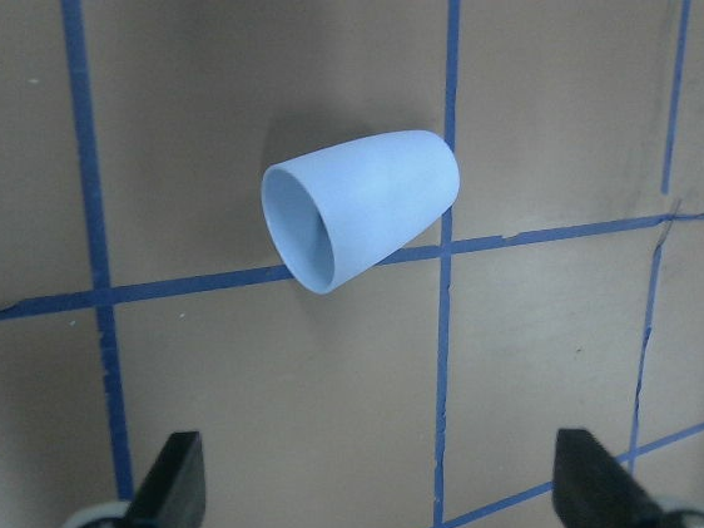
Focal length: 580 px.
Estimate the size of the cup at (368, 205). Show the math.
Actual span ~ 12.1 cm
Edge pixels: (271, 238), (459, 175)
Apparent span = sqrt((459 - 271)**2 + (238 - 175)**2) = 198 px
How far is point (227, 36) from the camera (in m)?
0.30
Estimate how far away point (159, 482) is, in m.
0.12
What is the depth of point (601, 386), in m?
0.54
